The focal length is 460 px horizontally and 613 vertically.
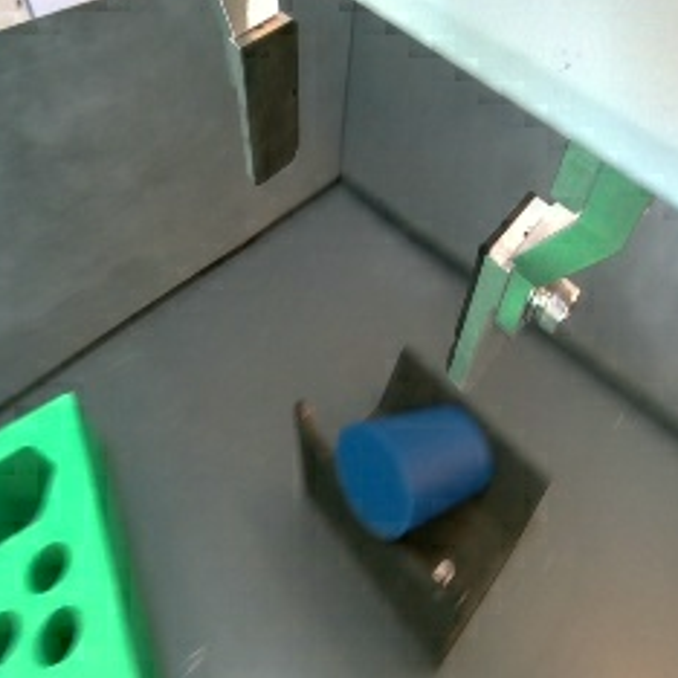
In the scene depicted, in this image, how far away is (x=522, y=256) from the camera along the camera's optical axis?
4.10 inches

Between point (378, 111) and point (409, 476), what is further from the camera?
point (378, 111)

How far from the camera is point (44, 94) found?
0.38 m

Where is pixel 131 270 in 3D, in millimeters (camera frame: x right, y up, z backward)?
(-190, 47, -411)

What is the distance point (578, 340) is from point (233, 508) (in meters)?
0.29

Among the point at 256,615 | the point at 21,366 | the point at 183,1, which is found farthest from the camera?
the point at 183,1

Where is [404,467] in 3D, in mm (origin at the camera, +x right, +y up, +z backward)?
(32, -48, -227)

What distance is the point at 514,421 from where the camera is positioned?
0.35 metres

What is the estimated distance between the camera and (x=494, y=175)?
427 mm

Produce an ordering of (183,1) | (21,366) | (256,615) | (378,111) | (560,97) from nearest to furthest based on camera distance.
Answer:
(560,97) < (256,615) < (21,366) < (183,1) < (378,111)

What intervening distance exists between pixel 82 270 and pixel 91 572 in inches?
8.81

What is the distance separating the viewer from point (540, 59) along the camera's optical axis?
6.9cm

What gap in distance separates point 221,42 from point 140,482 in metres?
0.33

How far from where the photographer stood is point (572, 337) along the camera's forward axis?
1.242ft

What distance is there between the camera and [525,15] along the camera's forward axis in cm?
6.8

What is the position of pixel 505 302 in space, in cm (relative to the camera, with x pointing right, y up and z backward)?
(4.1, 0.7, -11.2)

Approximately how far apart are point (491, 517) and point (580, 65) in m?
0.27

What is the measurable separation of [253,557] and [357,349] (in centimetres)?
15.7

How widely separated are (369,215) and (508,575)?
0.31m

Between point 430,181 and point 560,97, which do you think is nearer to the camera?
point 560,97

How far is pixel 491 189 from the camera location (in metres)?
0.43

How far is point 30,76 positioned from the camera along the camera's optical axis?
37.6cm
